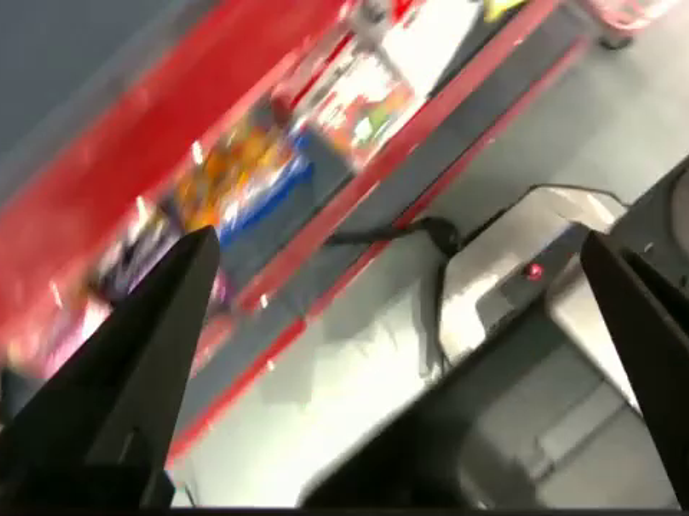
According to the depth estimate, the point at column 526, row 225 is 89.3cm from the camera.
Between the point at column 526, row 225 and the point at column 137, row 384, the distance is 90.1cm.
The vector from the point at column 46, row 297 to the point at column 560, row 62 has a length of 112.9cm.
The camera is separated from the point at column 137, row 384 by 8.2cm.
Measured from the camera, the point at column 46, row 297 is 20.4cm away.
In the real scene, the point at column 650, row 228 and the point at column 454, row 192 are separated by 75.3cm, point to point.
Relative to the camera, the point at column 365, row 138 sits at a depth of 57.8cm.
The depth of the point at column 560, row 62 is 103.8cm.
